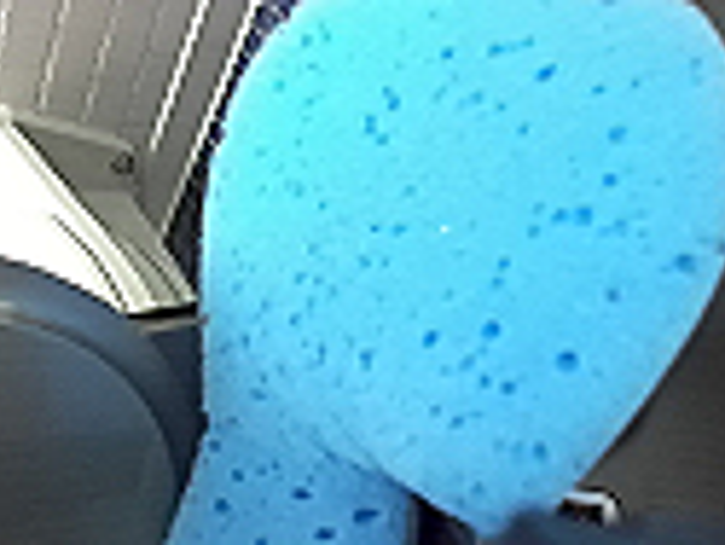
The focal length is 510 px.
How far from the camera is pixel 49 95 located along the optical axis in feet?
2.902

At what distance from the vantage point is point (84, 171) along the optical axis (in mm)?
967

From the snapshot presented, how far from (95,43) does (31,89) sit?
133mm

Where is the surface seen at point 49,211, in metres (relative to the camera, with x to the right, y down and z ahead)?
(-0.471, -0.092, 0.767)

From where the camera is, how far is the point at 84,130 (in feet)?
3.098

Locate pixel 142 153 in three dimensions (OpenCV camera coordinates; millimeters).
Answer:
(-453, -245, 1048)

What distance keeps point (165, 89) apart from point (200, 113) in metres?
0.078

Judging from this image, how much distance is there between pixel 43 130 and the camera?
35.06 inches

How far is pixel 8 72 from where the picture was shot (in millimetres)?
833

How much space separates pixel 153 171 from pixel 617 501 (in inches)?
39.76

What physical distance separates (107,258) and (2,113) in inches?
13.35

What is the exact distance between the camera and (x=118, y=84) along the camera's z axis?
3.099 ft

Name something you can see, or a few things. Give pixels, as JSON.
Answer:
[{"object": "sponge", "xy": [478, 246]}]

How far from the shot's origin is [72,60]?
2.871 feet

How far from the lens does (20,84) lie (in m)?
0.852
